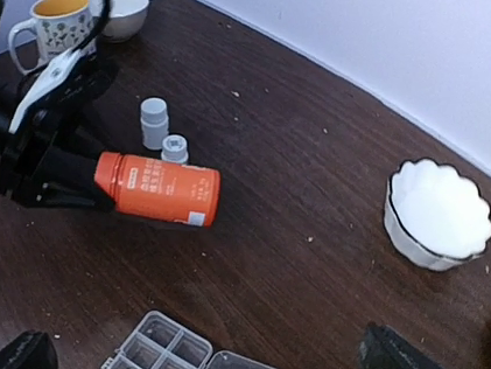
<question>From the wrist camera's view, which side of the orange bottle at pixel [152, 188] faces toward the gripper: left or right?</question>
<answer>right</answer>
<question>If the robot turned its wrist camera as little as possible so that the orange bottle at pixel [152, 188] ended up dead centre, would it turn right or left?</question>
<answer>left</answer>
